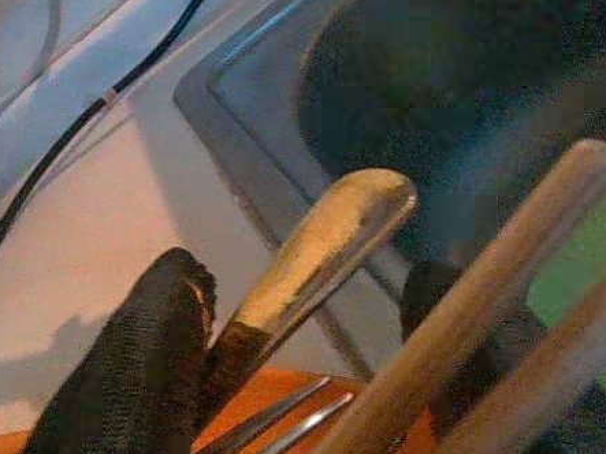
### Which is closer to where the photo was taken from, the point at (528, 114) or the point at (303, 271)?
point at (303, 271)

### Which is closer to where the photo was taken from, the point at (26, 409) or the point at (99, 127)?
point at (26, 409)

### Which is closer to where the photo was taken from, the point at (119, 361) or the point at (100, 188)?
point at (119, 361)

